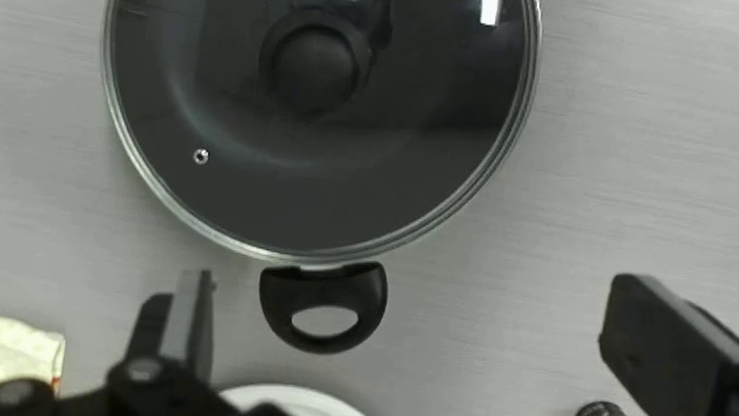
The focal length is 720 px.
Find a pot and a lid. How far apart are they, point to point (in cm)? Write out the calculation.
Pot: pixel (282, 298), depth ≈ 47.2 cm
Lid: pixel (320, 156), depth ≈ 47.1 cm
Gap in the image plane ≈ 9.7 cm
Depth gap = 47.2 - 47.1 = 0.1 cm
Total distance = √(gap in the image plane² + depth gap²) = √(9.7² + 0.1²) = 9.7 cm
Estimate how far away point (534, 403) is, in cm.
61.5
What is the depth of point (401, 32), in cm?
40.9
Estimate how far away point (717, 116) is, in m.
0.52
